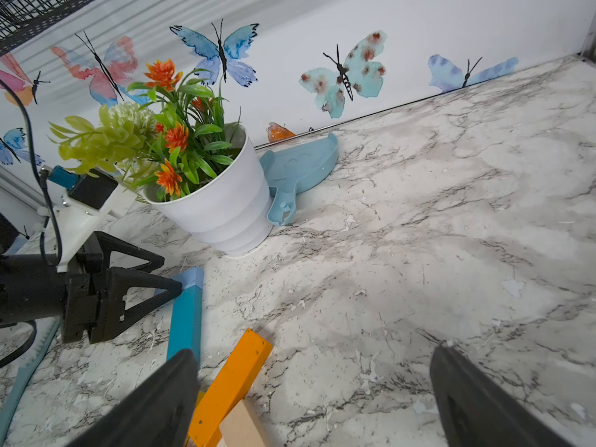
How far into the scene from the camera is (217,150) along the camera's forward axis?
0.893ft

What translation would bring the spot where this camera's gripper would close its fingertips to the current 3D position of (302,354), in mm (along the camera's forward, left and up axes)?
(138, 0, -63)

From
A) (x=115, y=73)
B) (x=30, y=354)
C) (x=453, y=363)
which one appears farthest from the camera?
(x=115, y=73)

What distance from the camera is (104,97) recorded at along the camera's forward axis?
474mm

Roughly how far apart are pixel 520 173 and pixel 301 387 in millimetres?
307

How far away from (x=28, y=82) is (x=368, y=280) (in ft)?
2.140

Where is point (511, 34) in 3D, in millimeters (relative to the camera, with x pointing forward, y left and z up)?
(366, -328, 271)

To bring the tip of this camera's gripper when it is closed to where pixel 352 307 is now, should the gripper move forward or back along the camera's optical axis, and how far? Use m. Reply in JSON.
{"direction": "forward", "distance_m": 0.147}

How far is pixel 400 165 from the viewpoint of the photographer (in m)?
0.335

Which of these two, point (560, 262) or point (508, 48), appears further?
point (508, 48)

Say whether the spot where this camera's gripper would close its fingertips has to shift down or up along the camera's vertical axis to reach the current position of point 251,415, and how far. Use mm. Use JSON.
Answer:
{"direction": "down", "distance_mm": 95}

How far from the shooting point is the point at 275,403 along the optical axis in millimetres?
217

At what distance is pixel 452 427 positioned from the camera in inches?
3.07

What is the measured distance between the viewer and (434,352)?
8.9 centimetres

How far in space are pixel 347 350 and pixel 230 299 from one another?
149 mm

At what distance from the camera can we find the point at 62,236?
0.229 meters

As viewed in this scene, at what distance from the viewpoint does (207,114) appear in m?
0.269

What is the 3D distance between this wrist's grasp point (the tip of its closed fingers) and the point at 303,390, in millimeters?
145

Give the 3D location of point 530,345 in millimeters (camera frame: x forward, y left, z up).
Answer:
(176, -172, -84)

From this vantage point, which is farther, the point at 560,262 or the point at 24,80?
the point at 24,80

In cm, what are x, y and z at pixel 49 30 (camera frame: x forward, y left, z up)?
(40.4, 38.4, 27.9)

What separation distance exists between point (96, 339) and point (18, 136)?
561 mm

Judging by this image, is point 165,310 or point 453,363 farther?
point 165,310

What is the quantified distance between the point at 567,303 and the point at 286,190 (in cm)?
28.9

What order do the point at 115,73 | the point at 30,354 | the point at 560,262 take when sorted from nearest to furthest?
the point at 560,262
the point at 30,354
the point at 115,73

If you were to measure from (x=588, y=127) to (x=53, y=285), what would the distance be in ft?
1.838

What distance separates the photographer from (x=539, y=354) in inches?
6.75
